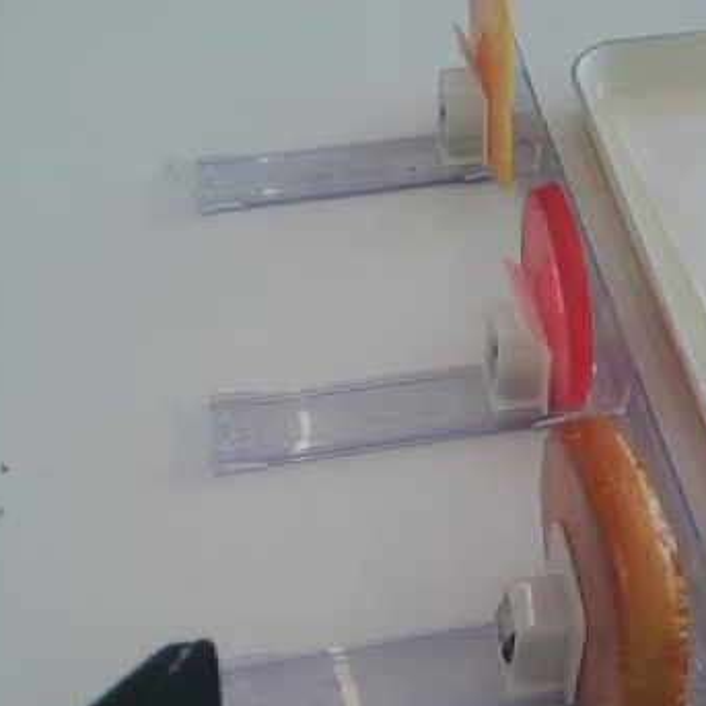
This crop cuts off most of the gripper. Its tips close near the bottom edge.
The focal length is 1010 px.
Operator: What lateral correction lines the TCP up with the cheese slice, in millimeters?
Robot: right: 13 mm
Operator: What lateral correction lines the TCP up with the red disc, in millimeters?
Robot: right: 34 mm
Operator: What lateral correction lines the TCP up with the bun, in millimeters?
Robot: right: 39 mm
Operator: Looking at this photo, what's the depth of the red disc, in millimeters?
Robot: 361 mm
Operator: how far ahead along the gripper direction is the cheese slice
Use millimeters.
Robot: 370 mm
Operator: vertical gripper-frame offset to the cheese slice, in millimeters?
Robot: up: 56 mm
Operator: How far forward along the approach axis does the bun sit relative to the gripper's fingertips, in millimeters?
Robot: 124 mm
